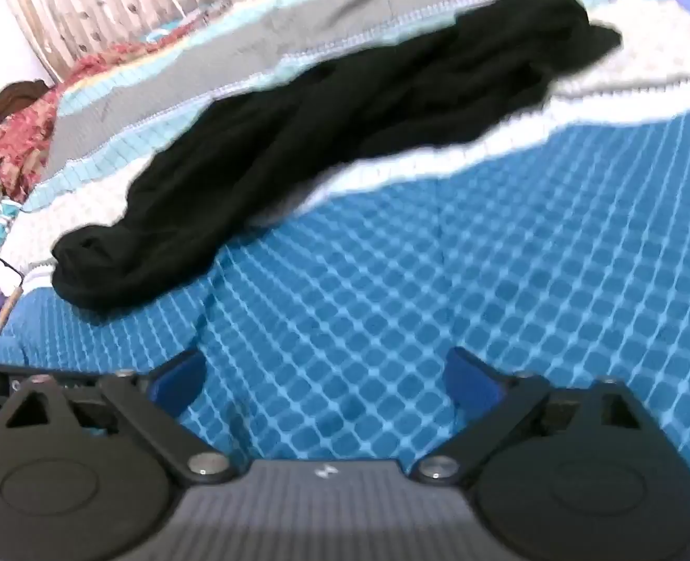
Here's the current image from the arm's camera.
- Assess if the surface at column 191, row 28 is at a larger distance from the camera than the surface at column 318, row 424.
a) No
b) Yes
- b
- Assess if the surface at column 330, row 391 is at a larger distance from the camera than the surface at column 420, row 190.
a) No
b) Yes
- a
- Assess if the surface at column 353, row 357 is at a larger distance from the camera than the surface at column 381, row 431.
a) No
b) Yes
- b
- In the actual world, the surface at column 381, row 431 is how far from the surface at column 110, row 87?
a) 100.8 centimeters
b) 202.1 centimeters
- a
